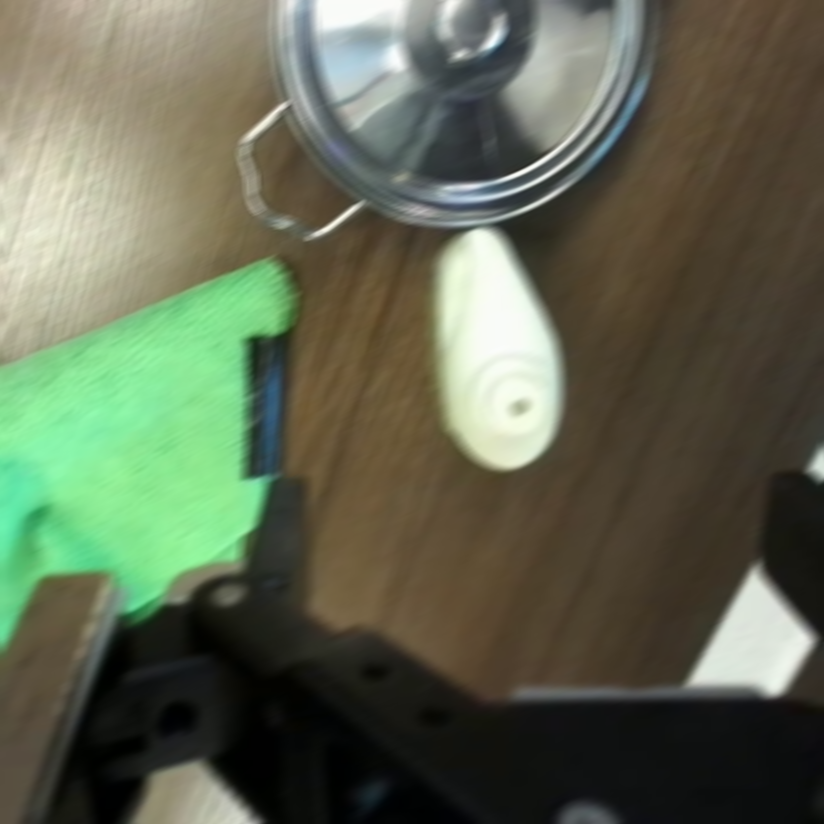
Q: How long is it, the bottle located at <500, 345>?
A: Around 69 millimetres.
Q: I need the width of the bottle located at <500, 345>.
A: Around 34 millimetres.
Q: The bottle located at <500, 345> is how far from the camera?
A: Around 221 millimetres.
